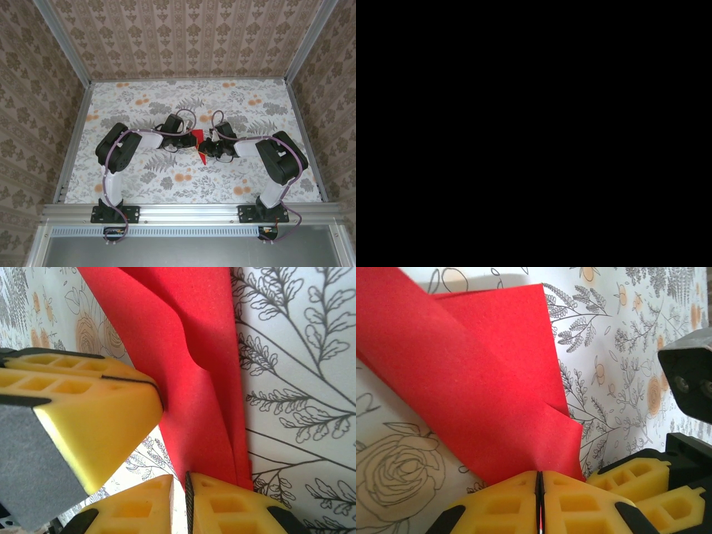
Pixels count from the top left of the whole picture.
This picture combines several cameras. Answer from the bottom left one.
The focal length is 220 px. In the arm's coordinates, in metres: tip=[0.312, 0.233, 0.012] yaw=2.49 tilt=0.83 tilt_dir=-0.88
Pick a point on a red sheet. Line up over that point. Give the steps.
Red sheet: at (195, 350)
Where the gripper would land: (184, 482)
Gap right in the picture ≈ 0.008 m
Gap up in the picture ≈ 0.055 m
Picture right, in the arm's axes = (cos(yaw), sin(yaw)) = (cos(2.49), sin(2.49)) = (-0.795, 0.606)
Picture up, in the arm's axes = (-sin(yaw), cos(yaw)) = (-0.606, -0.795)
Move = gap right × picture right + gap up × picture up = 0.008 × (-0.795, 0.606) + 0.055 × (-0.606, -0.795) = (-0.040, -0.039) m
Target = tip + move = (0.312, 0.233) + (-0.040, -0.039) = (0.272, 0.194) m
Length of the move = √((-0.040)² + (-0.039)²) = 0.056 m
Lined up before moving (within 0.02 m)? 0.056 ≥ 0.02, so no
